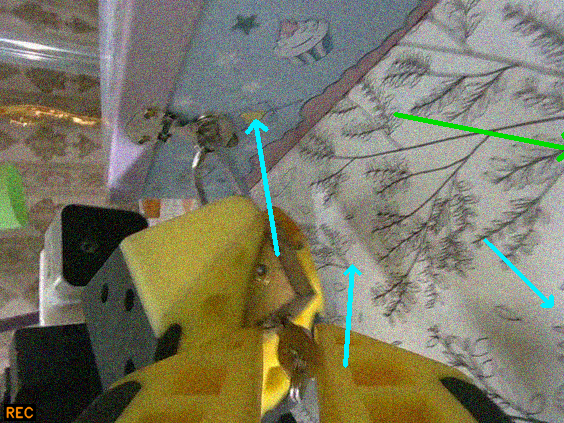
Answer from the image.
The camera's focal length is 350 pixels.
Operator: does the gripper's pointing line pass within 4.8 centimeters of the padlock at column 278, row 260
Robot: yes
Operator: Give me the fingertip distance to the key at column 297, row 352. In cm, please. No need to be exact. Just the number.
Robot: 1
